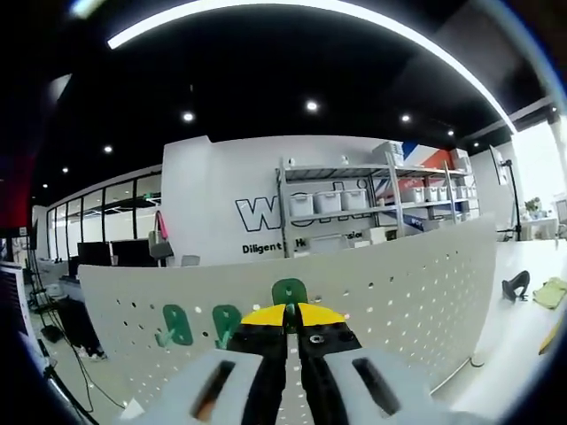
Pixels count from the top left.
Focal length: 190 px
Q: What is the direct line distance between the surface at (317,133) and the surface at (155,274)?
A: About 3069 mm.
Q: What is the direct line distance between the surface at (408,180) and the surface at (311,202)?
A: About 2242 mm.
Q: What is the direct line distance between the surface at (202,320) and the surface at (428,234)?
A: About 244 mm.
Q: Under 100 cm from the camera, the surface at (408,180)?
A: No.
